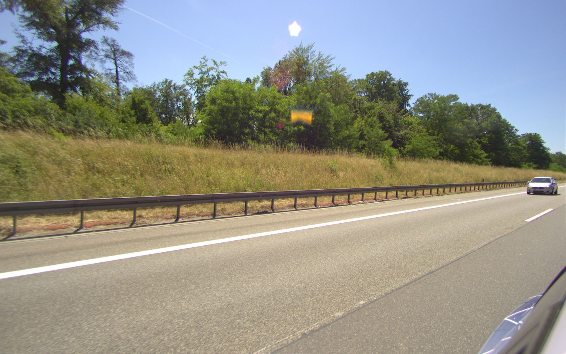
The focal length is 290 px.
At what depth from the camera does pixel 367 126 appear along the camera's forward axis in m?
41.4

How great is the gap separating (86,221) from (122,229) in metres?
1.13

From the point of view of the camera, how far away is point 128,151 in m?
12.4

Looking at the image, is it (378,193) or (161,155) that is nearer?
(161,155)

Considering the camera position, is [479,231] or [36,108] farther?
[36,108]

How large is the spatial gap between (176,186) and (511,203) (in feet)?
55.0

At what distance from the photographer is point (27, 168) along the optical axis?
30.3 feet

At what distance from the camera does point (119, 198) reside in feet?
27.4

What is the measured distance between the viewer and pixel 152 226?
28.0 feet

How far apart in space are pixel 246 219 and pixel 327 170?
1049cm

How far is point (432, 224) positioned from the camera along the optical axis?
28.6 feet

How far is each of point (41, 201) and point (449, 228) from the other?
421 inches

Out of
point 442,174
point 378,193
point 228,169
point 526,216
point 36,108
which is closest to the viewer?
point 526,216

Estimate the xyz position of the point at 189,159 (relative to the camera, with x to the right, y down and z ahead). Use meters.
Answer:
(-4.23, -0.63, 13.84)

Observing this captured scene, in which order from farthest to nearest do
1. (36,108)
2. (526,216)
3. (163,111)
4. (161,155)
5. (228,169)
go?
(163,111) → (36,108) → (228,169) → (161,155) → (526,216)

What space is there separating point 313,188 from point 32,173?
39.9 feet

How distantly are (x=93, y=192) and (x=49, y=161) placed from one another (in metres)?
1.87

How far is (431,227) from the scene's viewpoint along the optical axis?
330 inches

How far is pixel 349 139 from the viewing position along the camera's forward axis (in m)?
35.2

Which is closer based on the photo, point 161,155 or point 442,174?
point 161,155

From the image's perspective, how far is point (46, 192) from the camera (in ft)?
29.5

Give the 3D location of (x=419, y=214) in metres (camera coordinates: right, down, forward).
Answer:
(5.26, 1.48, 10.96)

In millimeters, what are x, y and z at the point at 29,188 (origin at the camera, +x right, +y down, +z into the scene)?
(-7665, 447, 8972)
